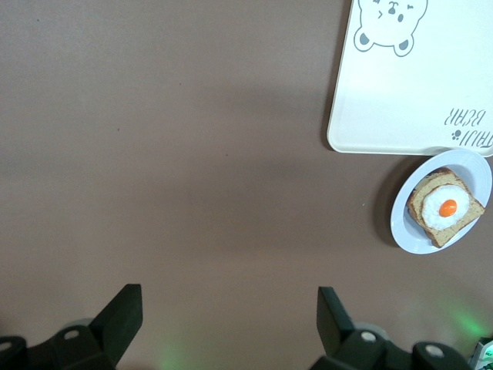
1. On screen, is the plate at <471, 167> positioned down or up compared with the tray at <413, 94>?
down
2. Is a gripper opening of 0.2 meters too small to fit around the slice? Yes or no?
No
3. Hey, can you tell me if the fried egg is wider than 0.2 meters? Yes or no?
No
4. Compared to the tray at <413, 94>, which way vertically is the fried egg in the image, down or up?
down
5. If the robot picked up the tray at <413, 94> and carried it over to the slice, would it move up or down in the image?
down
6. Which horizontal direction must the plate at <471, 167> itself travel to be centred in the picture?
left
